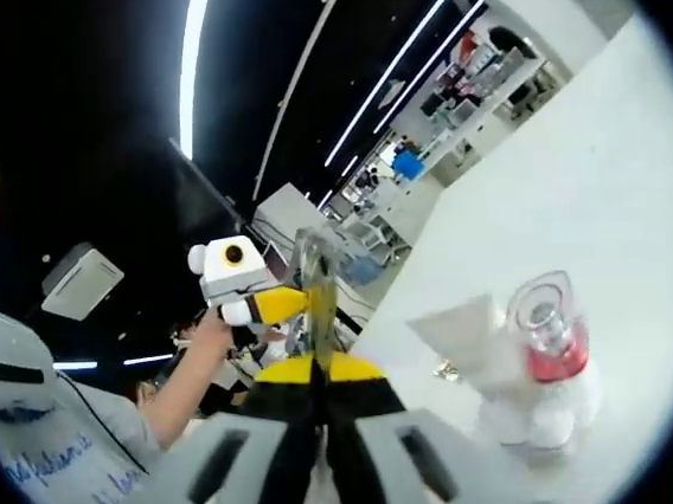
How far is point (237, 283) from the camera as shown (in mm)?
263

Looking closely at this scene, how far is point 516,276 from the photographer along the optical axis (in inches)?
12.59

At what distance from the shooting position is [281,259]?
72.0 centimetres

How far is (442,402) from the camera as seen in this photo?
0.855ft

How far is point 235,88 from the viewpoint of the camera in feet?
6.520

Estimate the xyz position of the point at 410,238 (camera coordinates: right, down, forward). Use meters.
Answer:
(0.939, -0.168, 3.055)

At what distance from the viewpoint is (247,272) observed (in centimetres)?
27.2

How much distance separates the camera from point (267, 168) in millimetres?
4055

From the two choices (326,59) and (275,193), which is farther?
(275,193)

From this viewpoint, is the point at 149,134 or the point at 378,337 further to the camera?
the point at 149,134

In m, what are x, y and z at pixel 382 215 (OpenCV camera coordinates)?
(0.590, -0.463, 3.154)

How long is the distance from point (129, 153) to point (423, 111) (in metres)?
5.263

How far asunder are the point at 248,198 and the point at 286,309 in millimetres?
4547

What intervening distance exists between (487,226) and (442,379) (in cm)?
38.9

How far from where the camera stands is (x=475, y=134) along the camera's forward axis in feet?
6.031

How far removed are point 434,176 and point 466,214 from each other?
2.304m
